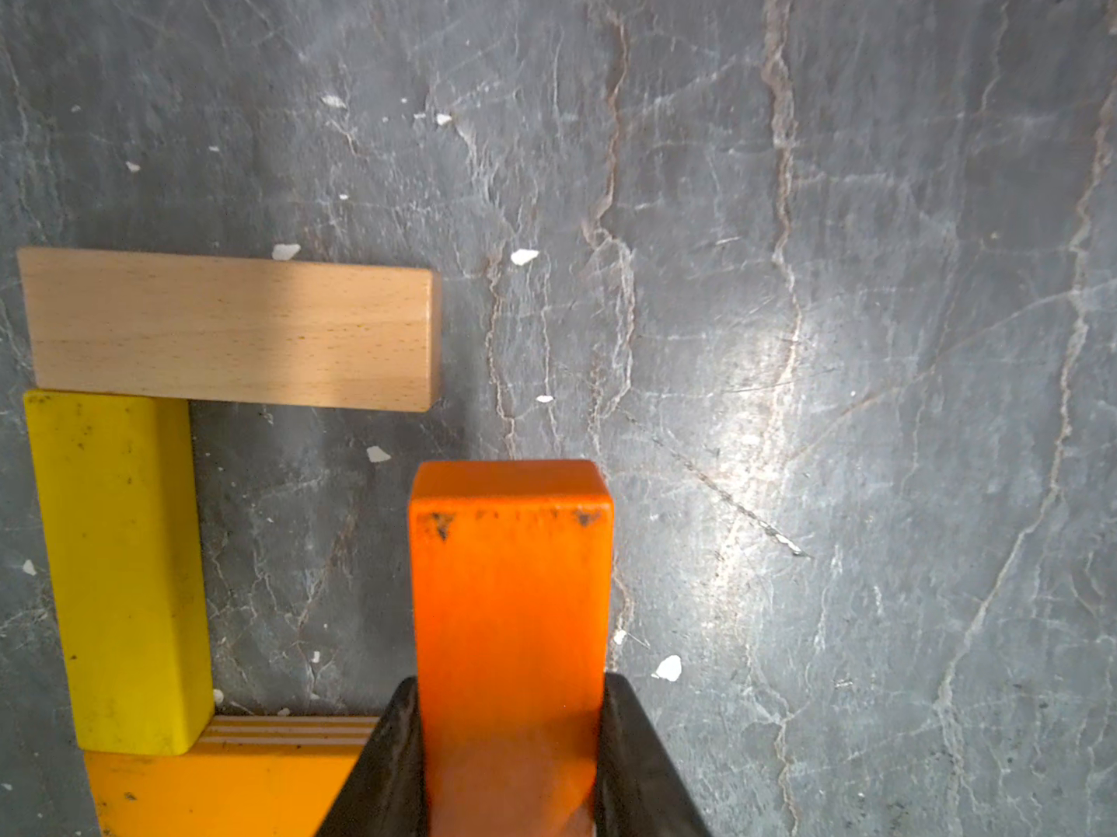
Please work out how wide the tan block @ (231, 327) is. Use a full sentence.
Answer: A gripper closing on the tan block @ (231, 327) needs an opening of about 0.029 metres.
Work out how long the tan block @ (231, 327) is. Use a full sentence.
Answer: The length of the tan block @ (231, 327) is about 0.089 metres.
What distance is the yellow block @ (116, 568) from the camera at? Use a full sentence.
Answer: Judging by eye, the yellow block @ (116, 568) is 0.124 metres from the camera.
Work out which of the orange block @ (510, 578) and the counter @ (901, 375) is closer to the camera. Use a full sentence.
Answer: In this photo, of the orange block @ (510, 578) and the counter, the one closer to the camera is the orange block.
